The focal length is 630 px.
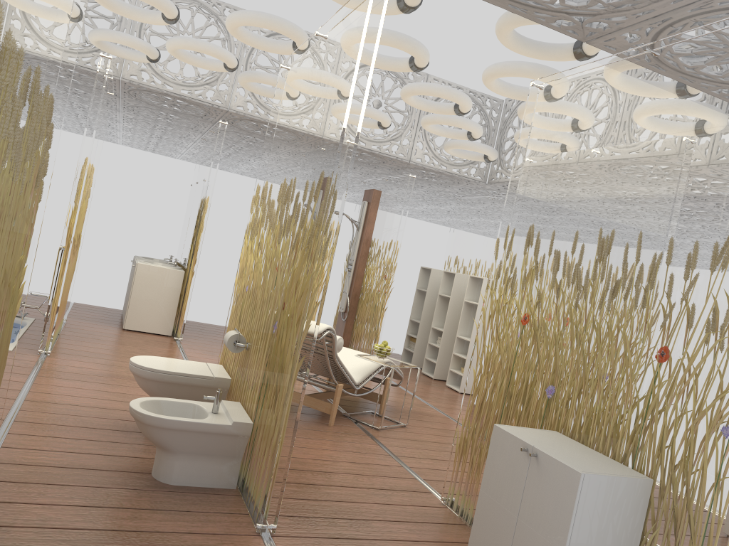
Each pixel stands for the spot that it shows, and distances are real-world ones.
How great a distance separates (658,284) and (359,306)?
647cm

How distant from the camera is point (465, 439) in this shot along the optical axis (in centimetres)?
371

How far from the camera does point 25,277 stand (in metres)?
2.70

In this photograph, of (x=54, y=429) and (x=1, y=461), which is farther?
(x=54, y=429)

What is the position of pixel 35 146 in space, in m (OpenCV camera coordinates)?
(-1.16, -0.45, 2.22)

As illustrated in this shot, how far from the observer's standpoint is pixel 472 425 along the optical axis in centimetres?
367

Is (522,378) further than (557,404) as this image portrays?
Yes

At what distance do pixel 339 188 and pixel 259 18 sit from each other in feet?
8.74

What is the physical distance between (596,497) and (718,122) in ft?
5.07

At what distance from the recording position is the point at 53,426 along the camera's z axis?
3.73 m

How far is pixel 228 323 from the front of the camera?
4.47 m

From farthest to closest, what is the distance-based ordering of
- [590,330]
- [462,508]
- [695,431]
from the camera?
[462,508] > [590,330] > [695,431]

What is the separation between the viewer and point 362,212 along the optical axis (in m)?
9.07

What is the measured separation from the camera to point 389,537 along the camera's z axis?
317 centimetres

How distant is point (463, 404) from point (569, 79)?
6.43 ft

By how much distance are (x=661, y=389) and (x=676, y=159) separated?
969mm

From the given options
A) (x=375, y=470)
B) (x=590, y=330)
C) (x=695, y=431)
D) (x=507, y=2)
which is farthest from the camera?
(x=375, y=470)

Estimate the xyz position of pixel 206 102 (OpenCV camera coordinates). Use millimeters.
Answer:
(-1874, -2035, 7502)

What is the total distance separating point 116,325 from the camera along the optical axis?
24.5 feet

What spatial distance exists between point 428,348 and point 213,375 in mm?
5154

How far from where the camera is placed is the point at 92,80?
7.56m

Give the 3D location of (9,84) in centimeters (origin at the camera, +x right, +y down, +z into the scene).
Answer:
(-89, -47, 159)

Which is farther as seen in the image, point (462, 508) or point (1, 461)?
point (462, 508)
